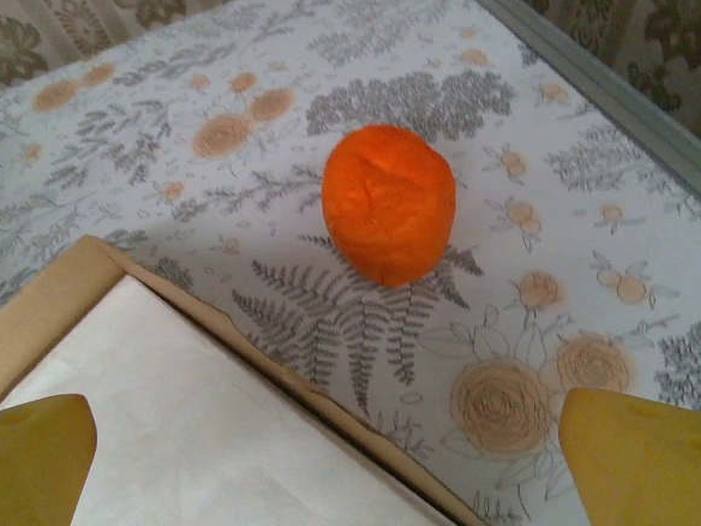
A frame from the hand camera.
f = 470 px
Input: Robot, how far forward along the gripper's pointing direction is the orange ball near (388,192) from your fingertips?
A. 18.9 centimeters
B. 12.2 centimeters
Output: B. 12.2 centimeters
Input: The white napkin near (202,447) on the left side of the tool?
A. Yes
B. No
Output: A. Yes
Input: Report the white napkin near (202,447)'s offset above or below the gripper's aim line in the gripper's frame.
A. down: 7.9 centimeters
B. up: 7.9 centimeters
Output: A. down: 7.9 centimeters
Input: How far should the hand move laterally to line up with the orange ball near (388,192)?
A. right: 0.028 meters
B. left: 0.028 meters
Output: A. right: 0.028 meters
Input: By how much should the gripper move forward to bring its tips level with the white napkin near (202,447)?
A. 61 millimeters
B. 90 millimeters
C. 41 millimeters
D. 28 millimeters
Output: A. 61 millimeters
